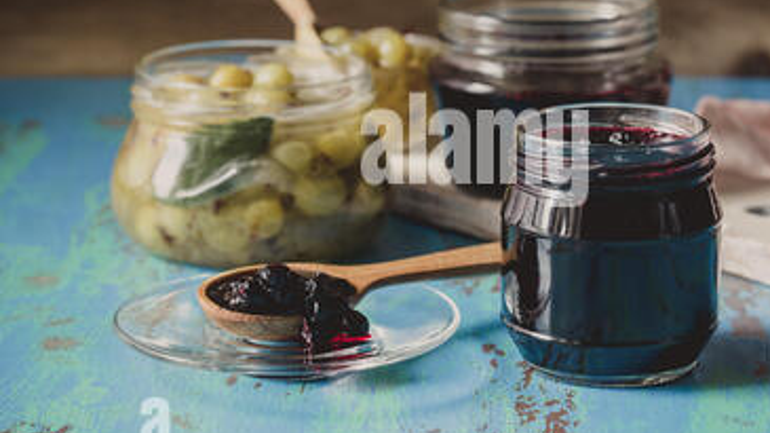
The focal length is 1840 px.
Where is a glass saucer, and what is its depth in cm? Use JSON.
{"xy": [283, 360], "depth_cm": 69.6}
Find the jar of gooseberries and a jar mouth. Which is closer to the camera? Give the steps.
Jar of gooseberries: at (247, 155), depth ≈ 78.5 cm
Jar mouth: at (252, 55), depth ≈ 87.0 cm
Comparison: 78.5 < 87.0
Closer: jar of gooseberries
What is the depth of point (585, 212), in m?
0.673
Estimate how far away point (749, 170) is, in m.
0.885
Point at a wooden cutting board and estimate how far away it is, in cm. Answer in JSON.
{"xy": [743, 246], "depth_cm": 79.5}
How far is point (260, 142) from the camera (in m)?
0.785
